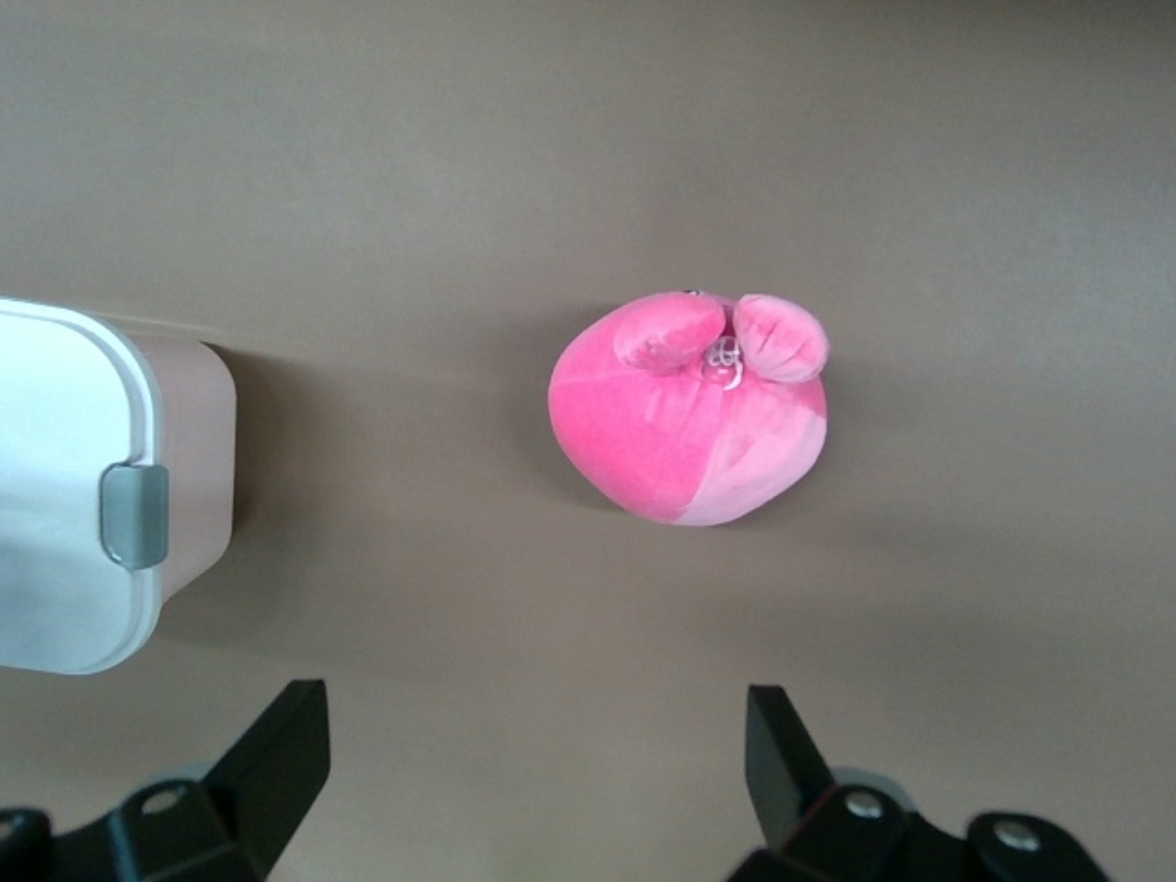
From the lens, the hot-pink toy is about 40 centimetres away.
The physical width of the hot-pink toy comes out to 18 centimetres.
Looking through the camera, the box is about 42 centimetres away.
